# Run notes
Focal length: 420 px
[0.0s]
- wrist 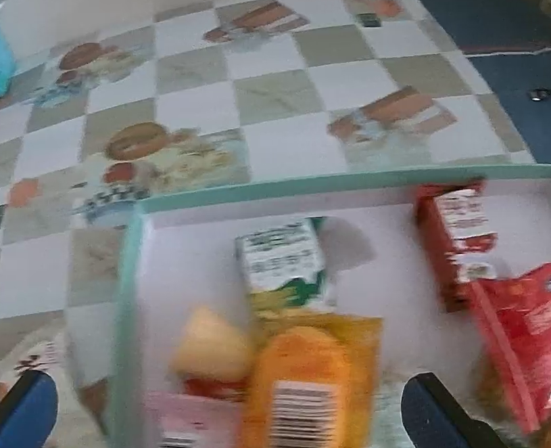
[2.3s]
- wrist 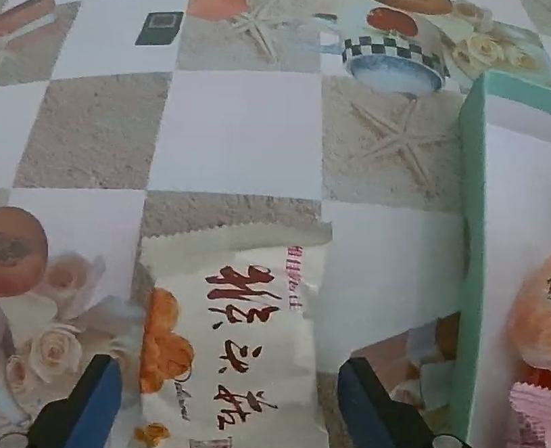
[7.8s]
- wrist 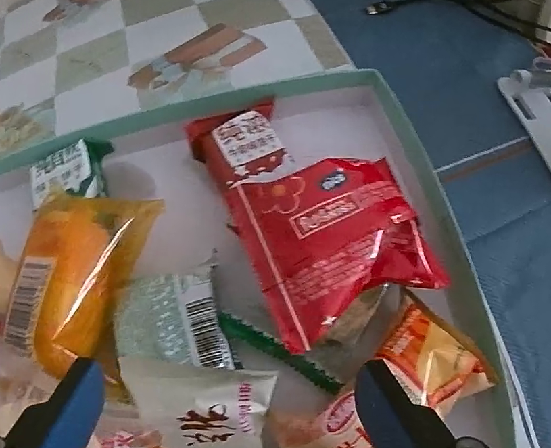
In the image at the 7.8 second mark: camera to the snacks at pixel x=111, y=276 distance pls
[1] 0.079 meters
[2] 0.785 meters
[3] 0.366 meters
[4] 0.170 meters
4
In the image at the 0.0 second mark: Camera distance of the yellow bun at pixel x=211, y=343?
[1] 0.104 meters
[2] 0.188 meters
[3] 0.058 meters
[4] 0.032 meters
2
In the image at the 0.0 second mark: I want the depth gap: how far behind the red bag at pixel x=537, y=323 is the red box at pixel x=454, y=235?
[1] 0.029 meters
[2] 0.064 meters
2
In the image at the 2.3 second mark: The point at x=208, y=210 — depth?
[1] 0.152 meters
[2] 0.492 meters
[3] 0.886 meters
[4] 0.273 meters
1
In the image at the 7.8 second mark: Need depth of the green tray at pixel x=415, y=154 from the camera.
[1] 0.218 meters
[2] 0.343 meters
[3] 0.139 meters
1
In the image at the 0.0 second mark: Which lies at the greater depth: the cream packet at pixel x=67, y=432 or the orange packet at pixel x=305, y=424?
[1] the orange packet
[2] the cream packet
2
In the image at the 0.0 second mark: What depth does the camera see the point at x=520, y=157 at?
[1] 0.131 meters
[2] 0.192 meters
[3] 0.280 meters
3
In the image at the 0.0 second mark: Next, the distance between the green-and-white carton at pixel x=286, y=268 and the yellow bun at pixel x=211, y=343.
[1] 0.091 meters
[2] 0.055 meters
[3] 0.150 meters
2
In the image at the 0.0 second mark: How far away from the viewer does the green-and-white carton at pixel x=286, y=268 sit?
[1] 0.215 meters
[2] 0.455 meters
1
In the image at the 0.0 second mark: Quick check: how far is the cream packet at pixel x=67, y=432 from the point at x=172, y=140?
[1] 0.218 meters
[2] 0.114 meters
1
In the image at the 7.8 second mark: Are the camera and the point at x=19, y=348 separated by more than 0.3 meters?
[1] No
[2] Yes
1
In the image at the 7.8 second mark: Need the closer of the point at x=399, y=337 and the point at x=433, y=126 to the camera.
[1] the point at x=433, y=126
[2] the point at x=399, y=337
2
